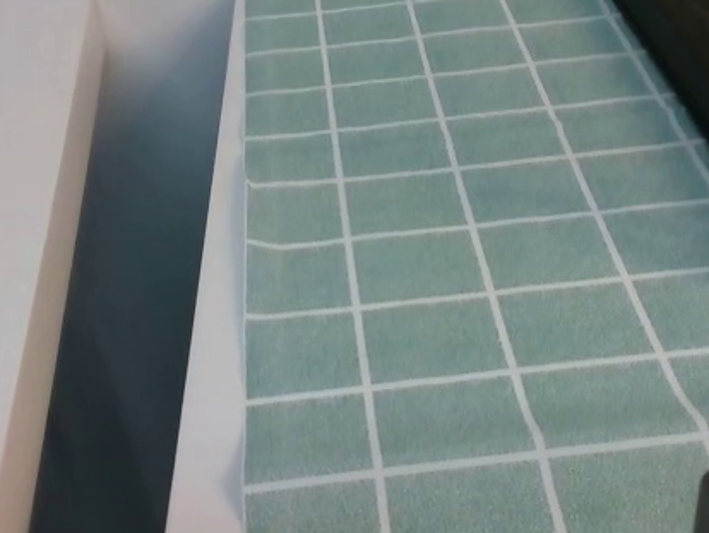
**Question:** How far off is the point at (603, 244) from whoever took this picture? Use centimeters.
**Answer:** 40.9 cm

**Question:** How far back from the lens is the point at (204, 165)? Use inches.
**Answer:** 26.7 in

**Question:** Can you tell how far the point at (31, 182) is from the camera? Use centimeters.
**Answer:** 47.4 cm

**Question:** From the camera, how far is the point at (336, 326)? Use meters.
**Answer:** 0.387 m

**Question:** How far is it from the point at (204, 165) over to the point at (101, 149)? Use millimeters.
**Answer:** 65 mm

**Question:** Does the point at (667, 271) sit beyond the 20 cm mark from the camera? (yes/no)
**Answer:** yes

